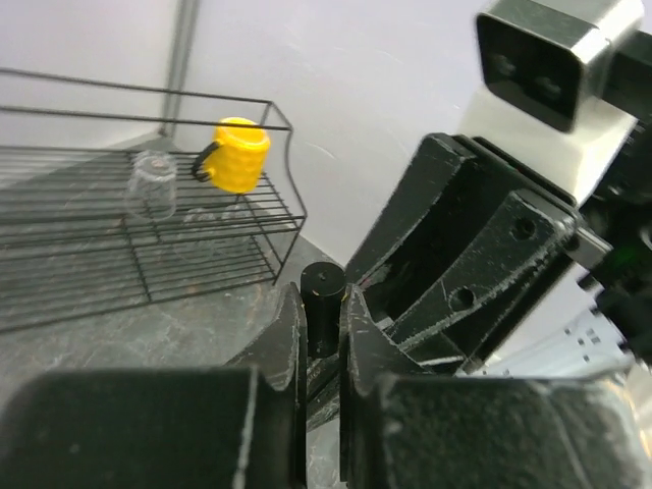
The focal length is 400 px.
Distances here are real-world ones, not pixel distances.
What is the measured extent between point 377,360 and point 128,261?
63.1 centimetres

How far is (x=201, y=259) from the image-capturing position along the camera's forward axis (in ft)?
2.239

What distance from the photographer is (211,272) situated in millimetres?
673

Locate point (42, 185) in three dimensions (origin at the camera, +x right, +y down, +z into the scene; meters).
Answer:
(-0.480, -0.100, 0.654)

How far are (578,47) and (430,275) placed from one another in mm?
102

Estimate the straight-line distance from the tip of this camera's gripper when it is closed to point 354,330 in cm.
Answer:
4.9

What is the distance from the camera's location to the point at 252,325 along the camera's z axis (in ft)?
2.089

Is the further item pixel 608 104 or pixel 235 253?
pixel 235 253

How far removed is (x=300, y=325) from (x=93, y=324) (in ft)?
1.760

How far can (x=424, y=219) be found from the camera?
0.159 metres

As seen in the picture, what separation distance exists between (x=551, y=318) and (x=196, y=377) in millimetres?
778

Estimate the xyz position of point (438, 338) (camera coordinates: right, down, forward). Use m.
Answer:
(0.046, 0.040, 0.173)

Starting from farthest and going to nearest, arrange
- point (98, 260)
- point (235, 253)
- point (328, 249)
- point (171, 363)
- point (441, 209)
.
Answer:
point (328, 249), point (235, 253), point (98, 260), point (171, 363), point (441, 209)

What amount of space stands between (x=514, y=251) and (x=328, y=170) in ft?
2.230

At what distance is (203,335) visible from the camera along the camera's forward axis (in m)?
0.589

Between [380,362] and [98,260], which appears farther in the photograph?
[98,260]

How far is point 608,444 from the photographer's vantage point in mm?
31

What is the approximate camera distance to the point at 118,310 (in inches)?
22.09

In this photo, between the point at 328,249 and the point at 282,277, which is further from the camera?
the point at 328,249

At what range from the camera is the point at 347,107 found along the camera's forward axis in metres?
0.721

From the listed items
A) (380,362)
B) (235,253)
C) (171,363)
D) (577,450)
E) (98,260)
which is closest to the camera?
(577,450)

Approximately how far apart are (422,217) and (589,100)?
0.067 metres

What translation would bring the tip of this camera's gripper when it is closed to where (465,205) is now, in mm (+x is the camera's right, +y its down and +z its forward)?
(56, -35, 13)

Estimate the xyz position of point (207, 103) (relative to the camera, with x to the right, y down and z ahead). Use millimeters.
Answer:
(-266, -305, 849)

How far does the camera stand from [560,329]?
1.573 feet

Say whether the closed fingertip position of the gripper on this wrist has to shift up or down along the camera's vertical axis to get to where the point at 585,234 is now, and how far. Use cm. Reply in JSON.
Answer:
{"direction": "up", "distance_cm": 2.3}

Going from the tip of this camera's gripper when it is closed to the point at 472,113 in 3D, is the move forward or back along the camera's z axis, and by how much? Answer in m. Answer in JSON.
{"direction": "forward", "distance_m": 0.019}
